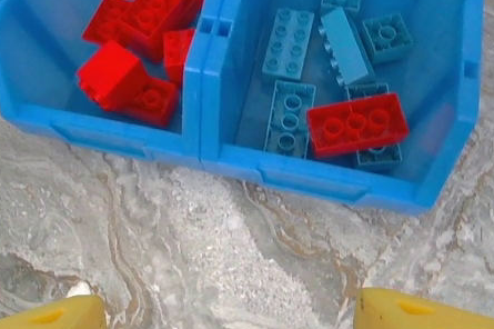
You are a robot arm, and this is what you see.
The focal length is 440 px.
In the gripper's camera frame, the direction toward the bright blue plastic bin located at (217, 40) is up.
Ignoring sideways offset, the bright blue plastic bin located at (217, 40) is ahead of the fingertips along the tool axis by 7.5 inches.
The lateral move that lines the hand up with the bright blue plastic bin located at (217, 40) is 0.2 inches left.
